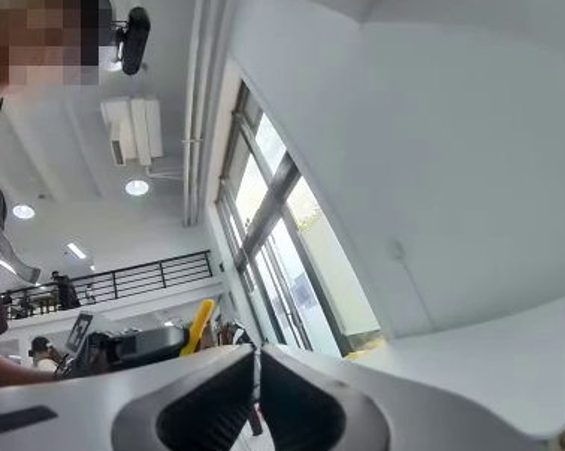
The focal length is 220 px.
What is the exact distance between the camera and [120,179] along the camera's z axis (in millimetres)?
4805

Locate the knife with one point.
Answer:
(204, 318)

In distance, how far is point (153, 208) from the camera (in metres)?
5.826

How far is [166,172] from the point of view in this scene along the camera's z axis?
497.9 centimetres

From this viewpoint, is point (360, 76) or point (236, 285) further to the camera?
point (236, 285)

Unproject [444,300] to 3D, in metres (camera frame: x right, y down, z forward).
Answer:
(0.883, 0.395, 1.068)

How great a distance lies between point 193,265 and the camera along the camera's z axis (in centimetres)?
555.0

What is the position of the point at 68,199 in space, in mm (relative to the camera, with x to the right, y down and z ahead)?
(-5744, -766, 4505)

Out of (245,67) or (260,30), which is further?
(245,67)

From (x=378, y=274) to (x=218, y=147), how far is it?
3.754 meters

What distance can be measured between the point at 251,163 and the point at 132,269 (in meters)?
4.071

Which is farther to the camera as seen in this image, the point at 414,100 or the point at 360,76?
the point at 360,76

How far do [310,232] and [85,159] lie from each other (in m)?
5.252

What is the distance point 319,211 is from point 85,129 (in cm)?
493.8

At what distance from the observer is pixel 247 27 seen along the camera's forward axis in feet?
7.335

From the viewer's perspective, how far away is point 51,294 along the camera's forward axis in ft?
12.565

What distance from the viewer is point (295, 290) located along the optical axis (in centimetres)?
301.6

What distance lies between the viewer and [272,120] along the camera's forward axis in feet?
7.007
